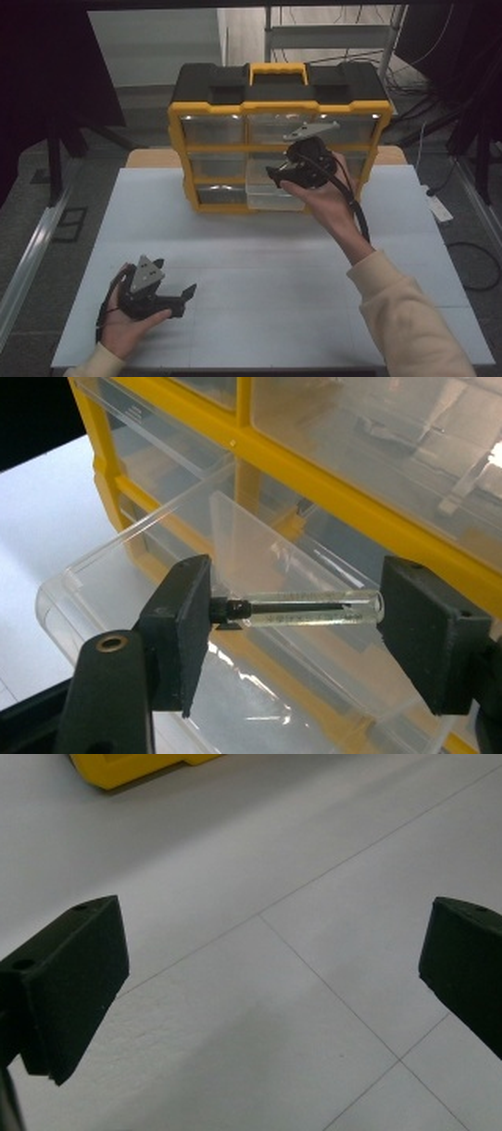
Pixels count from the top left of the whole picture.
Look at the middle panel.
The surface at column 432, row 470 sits 10 centimeters from the camera.
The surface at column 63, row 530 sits 38 centimeters from the camera.
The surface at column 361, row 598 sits 9 centimeters from the camera.
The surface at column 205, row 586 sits 9 centimeters from the camera.
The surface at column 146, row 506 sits 25 centimeters from the camera.
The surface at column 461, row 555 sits 10 centimeters from the camera.
